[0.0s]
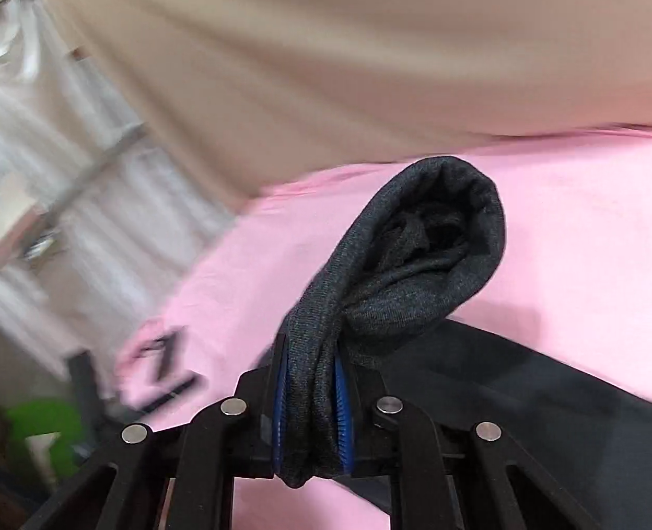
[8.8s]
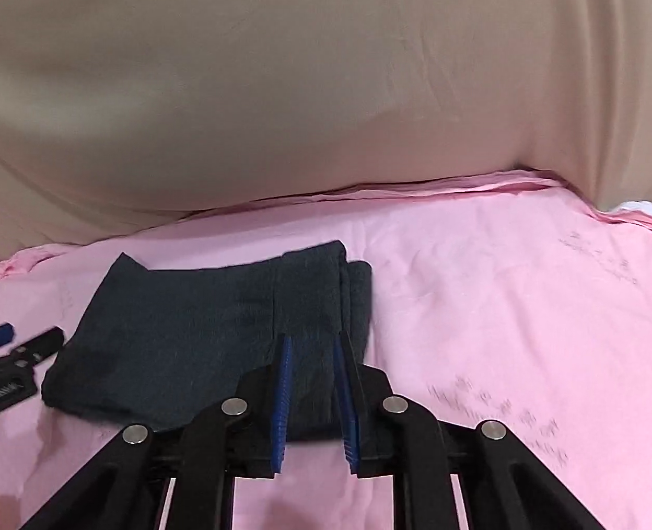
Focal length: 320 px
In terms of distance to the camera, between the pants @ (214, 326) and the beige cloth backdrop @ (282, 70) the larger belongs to the pants.
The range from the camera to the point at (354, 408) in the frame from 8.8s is 82 millimetres.
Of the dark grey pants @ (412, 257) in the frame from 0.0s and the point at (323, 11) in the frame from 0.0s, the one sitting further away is the point at (323, 11) in the frame from 0.0s.
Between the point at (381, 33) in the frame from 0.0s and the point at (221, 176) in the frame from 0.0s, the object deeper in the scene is the point at (221, 176) in the frame from 0.0s.
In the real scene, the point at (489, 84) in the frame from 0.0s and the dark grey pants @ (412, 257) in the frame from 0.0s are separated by 382 millimetres, point to point.
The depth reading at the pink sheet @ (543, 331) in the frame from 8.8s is 230 millimetres.
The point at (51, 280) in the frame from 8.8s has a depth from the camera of 428 millimetres.
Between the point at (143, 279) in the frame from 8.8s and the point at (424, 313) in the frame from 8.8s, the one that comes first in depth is the point at (424, 313) in the frame from 8.8s.
